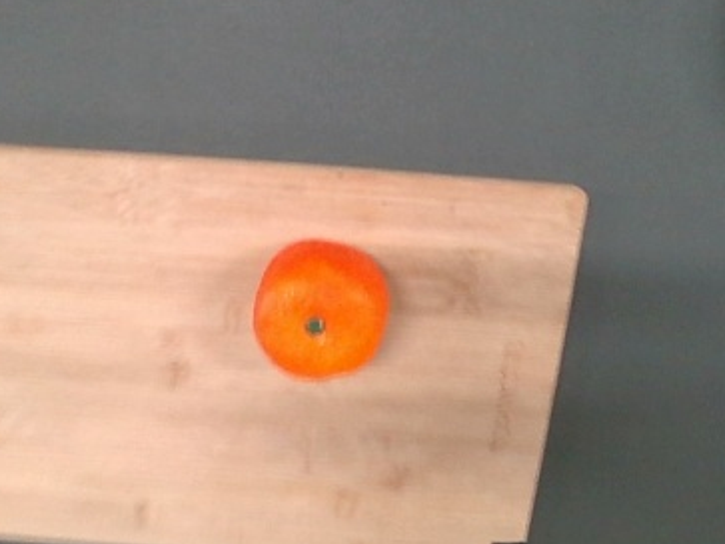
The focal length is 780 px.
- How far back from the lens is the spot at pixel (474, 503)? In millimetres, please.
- Depth: 458 mm.
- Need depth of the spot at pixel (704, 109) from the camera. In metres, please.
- Approximately 0.409 m.
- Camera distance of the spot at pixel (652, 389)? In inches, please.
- I'd estimate 17.8 in.
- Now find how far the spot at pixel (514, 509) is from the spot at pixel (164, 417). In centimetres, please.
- Just about 21.3 cm.
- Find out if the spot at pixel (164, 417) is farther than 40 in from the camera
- nope
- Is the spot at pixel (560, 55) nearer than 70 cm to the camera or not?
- yep
